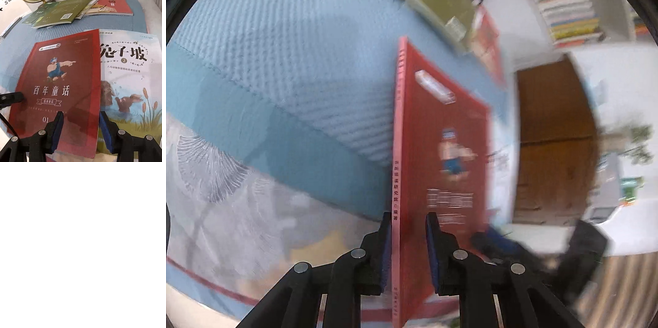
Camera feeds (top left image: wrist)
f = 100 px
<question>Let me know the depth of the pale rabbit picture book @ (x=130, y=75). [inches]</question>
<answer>Roughly 5.4 inches</answer>
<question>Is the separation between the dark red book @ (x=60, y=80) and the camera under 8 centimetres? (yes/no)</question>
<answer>No</answer>
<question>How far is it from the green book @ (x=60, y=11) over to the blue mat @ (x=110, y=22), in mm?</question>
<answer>Roughly 194 millimetres</answer>
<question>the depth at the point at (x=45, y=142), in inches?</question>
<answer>Roughly 2.4 inches</answer>
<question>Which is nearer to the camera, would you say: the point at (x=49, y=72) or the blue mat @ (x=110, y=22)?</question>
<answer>The point at (x=49, y=72)</answer>
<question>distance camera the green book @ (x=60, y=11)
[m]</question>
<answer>Roughly 0.275 metres</answer>
